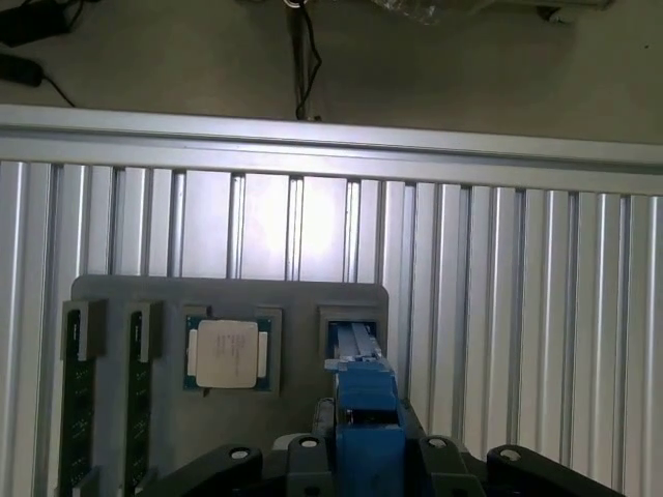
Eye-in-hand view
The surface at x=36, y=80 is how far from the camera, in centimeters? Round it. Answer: From the viewpoint of this photo, the surface at x=36, y=80 is 107 centimeters away.
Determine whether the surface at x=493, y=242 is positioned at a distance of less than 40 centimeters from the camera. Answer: yep
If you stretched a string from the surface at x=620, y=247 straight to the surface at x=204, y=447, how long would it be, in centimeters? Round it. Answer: The surface at x=204, y=447 lies at a distance from the surface at x=620, y=247 of about 33 centimeters.
